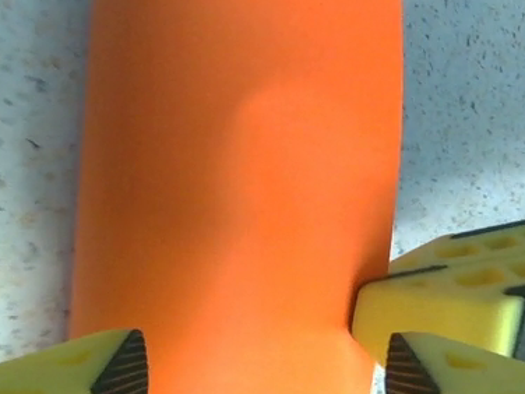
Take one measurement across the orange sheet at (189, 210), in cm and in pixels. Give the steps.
True size: about 7.7 cm
Opposite edges: (80, 202), (390, 225)
Apparent size = sqrt((390 - 80)^2 + (225 - 202)^2) = 311 px
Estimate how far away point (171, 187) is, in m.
0.119
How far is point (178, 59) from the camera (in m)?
0.117
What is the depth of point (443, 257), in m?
0.145
